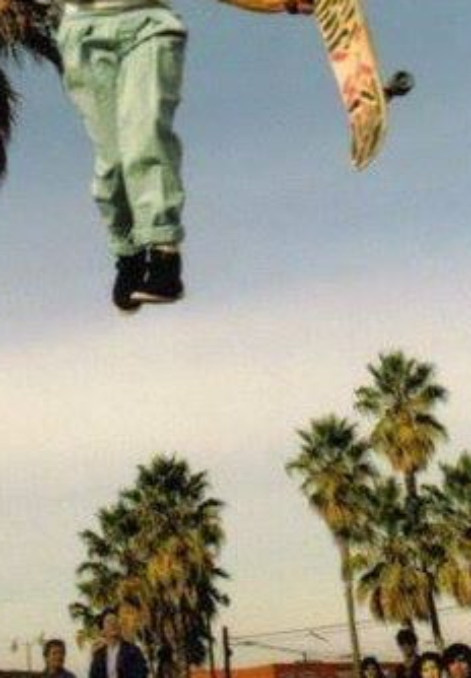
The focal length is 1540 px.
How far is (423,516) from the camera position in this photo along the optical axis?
46.6 metres

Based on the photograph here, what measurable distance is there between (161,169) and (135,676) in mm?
7133

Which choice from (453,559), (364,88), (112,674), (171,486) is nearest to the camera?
(364,88)

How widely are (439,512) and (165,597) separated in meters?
12.2

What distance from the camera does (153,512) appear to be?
5478cm

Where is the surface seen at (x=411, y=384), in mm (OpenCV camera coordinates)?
(5161, 1331, 45829)

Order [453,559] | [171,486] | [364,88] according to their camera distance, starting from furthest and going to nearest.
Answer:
[171,486]
[453,559]
[364,88]

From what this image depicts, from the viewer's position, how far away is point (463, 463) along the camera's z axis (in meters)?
46.3

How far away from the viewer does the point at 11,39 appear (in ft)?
54.6

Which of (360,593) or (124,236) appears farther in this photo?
(360,593)

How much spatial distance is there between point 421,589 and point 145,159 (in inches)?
1704

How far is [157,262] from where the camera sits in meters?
3.30

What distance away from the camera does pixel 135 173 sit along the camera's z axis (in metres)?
3.29

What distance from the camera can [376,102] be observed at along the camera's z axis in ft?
10.4

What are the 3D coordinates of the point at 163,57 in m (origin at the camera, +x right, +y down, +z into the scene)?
(-0.16, -0.61, 3.30)

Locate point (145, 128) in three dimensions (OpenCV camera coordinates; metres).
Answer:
(-0.19, -0.45, 3.27)

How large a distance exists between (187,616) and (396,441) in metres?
12.9

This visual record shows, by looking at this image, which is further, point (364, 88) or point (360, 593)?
point (360, 593)

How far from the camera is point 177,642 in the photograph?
5478 cm

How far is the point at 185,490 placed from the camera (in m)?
54.7

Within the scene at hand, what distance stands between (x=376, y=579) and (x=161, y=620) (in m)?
11.3

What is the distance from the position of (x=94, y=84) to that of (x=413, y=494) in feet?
143
